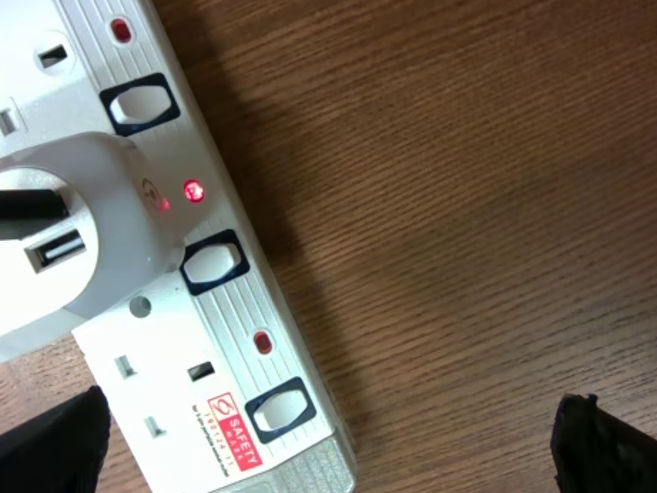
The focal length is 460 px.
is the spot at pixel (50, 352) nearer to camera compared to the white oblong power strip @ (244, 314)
no

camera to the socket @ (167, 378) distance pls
0.150 m

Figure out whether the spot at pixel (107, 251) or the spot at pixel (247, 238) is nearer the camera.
the spot at pixel (107, 251)

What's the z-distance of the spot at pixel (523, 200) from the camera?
0.162 m

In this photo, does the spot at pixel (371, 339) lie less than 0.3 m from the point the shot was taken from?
yes

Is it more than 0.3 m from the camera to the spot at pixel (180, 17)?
no

